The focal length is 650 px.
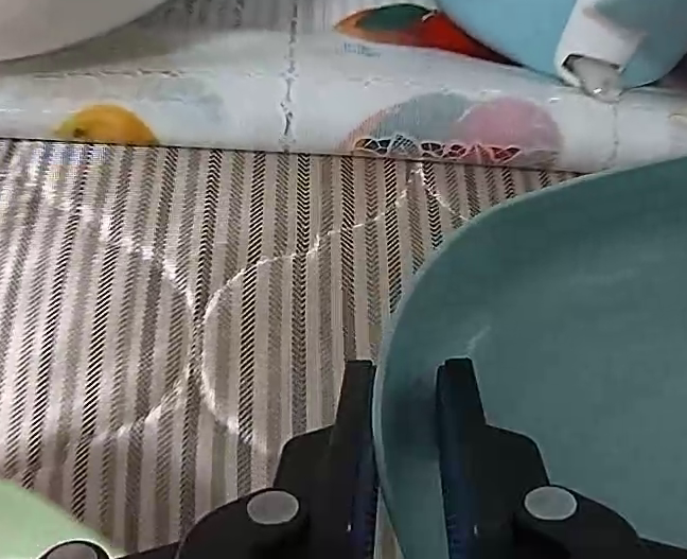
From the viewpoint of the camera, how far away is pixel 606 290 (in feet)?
0.480

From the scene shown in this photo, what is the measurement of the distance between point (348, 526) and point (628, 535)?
0.036m

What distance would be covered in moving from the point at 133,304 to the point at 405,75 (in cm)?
12.3

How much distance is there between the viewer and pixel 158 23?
0.824ft

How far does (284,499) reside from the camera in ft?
0.277

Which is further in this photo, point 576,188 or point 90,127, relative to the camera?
point 90,127

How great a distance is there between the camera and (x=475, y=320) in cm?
13.7

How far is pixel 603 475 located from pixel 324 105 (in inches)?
5.83

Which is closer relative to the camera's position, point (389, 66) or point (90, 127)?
point (90, 127)

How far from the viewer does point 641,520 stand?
0.130m

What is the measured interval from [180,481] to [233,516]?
10.7 centimetres

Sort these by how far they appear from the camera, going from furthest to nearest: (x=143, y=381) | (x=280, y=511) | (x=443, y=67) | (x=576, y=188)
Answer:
(x=443, y=67) > (x=143, y=381) > (x=576, y=188) > (x=280, y=511)

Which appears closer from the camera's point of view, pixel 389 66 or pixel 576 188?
pixel 576 188

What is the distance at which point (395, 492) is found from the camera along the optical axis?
117 mm

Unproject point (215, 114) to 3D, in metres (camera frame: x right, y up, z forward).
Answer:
(-0.044, 0.055, 0.213)

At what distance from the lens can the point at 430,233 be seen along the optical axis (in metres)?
0.230

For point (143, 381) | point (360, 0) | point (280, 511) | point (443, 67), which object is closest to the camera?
point (280, 511)

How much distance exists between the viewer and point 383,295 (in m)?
0.216

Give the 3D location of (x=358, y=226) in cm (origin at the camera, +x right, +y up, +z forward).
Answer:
(0.5, 1.8, 22.6)

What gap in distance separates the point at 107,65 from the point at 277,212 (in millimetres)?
86

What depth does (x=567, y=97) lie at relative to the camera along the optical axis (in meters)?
0.231

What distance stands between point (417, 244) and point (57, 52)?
0.497ft

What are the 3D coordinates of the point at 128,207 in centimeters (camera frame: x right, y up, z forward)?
(-7.4, 2.4, 21.6)
